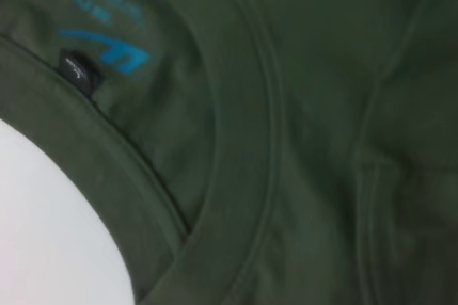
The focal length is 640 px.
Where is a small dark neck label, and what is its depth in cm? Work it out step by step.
Location: (80, 71)
Opposite edges: (59, 53), (98, 87)
Size in the image = √((98 − 59)² + (87 − 53)²) = 52 px
Real size ≈ 2.0 cm
Distance = focal length × real size ÷ size in the image = 640 × 2.0 ÷ 52 = 24.6 cm
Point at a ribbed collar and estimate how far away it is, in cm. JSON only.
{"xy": [237, 130], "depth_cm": 22.9}
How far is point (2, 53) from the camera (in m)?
0.247
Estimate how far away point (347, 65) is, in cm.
22.3
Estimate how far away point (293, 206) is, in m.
0.225
